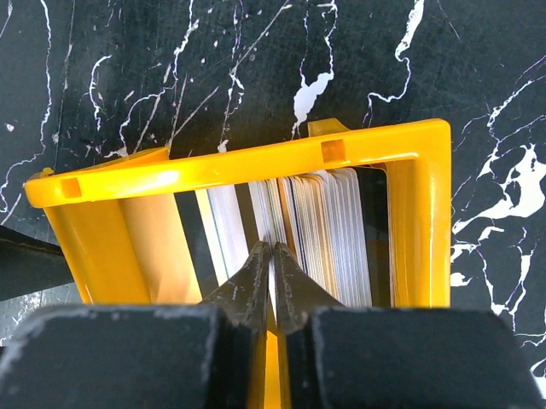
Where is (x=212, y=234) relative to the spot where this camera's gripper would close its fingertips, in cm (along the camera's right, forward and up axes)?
(-3.4, 3.9, 0.4)

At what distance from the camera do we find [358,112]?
0.563 ft

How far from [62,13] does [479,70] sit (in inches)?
8.23

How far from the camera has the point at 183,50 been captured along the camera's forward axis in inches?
6.62

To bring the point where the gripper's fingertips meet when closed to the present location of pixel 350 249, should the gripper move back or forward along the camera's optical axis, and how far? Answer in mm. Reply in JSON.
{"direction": "forward", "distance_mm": 23}

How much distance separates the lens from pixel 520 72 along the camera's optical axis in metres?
0.160

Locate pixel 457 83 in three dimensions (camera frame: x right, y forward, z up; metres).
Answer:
(0.090, 0.164, 0.062)

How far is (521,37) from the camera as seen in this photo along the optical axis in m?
0.155

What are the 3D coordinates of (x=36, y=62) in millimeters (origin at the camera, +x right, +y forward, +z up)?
(-128, 175, 77)

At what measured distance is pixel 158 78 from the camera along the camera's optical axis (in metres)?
0.173

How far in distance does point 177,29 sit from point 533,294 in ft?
0.813

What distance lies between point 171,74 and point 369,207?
0.409 feet

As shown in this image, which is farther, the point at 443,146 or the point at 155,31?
the point at 155,31

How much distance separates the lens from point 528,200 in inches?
7.05

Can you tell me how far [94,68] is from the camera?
17.4 cm

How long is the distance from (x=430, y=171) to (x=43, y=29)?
19.7cm

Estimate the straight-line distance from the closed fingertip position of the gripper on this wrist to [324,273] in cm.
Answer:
4.2

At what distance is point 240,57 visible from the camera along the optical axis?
0.549ft

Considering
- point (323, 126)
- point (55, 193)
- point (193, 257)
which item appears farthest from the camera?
point (193, 257)

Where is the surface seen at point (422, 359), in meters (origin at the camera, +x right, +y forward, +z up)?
(0.014, 0.031, -0.014)

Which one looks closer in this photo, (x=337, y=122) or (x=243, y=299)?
(x=243, y=299)

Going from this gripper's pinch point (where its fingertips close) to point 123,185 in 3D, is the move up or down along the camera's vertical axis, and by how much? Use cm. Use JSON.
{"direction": "up", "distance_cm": 2.7}

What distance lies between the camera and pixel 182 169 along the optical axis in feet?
0.353

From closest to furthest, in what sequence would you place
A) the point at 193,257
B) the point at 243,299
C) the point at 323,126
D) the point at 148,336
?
the point at 148,336 < the point at 243,299 < the point at 323,126 < the point at 193,257

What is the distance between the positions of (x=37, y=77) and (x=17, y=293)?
116mm

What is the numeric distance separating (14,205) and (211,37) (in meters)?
0.158

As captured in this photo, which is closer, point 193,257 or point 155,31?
point 155,31
